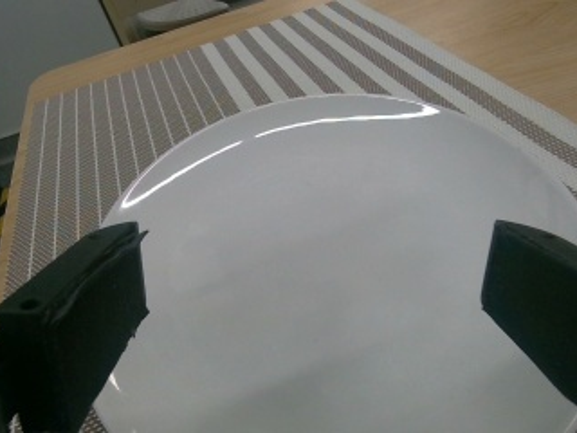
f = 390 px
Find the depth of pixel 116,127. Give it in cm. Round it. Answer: 28 centimetres.
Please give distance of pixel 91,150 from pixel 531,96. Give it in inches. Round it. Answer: 11 inches.
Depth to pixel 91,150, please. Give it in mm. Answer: 261 millimetres.
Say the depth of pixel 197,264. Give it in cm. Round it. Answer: 17 centimetres.
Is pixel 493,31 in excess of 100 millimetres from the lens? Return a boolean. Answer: True
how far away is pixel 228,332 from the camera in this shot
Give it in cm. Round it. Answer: 15 centimetres.
